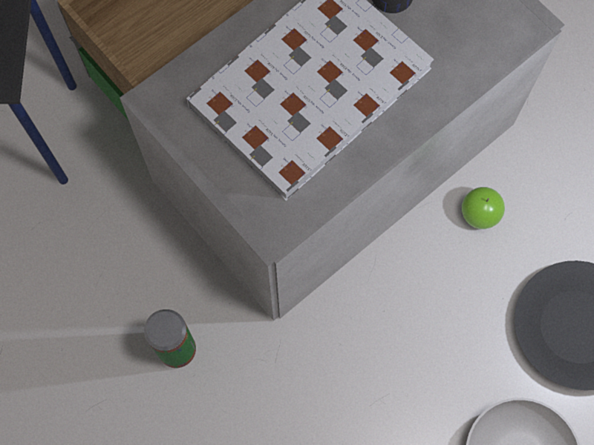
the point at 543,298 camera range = 1.33 metres
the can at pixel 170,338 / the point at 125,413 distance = 0.17 metres
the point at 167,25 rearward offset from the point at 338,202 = 0.22 metres
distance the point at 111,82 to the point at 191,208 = 0.23 metres
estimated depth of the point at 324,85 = 1.11 metres
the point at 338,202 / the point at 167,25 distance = 0.40 metres
